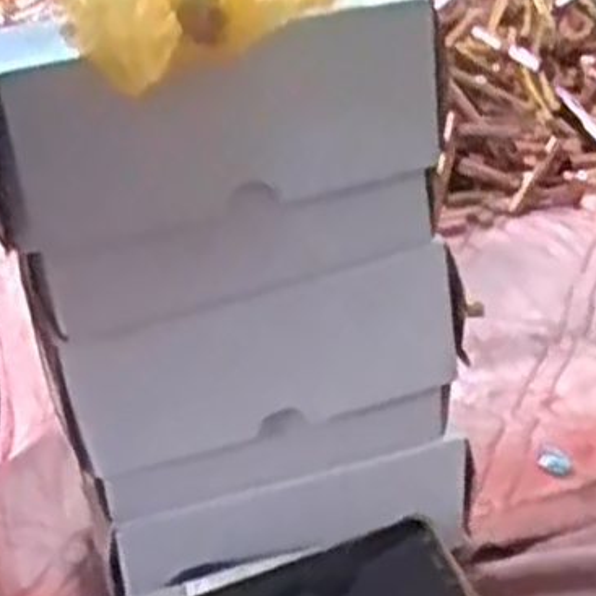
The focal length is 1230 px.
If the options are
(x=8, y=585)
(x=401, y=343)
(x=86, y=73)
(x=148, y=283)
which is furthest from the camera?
(x=8, y=585)

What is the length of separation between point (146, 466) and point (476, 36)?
0.726m

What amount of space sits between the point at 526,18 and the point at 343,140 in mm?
736

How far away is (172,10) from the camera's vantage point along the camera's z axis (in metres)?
0.437

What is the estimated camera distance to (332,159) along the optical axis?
1.646 ft

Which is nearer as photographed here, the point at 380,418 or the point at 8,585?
the point at 380,418

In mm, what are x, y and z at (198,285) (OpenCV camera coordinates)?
(-40, -5, 497)

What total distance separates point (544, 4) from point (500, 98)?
170 millimetres

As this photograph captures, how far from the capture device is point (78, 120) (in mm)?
442

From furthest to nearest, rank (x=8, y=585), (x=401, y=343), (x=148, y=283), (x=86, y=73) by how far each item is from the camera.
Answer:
(x=8, y=585)
(x=401, y=343)
(x=148, y=283)
(x=86, y=73)

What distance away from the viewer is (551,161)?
1.059 meters

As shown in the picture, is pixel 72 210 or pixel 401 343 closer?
pixel 72 210

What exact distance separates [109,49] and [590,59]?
857 mm

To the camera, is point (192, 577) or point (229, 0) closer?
point (229, 0)

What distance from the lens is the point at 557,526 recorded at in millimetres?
697

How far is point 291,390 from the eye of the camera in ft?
1.796

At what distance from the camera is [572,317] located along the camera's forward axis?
88.8 centimetres

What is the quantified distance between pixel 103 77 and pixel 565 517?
40.5 centimetres

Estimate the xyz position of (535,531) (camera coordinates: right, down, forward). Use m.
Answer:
(0.135, 0.133, 0.691)

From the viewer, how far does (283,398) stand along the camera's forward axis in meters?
0.547

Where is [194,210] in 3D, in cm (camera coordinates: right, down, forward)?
(-4.0, -3.3, 47.7)

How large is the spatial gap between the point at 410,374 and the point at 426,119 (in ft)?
0.391

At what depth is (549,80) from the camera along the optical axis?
113.2 cm
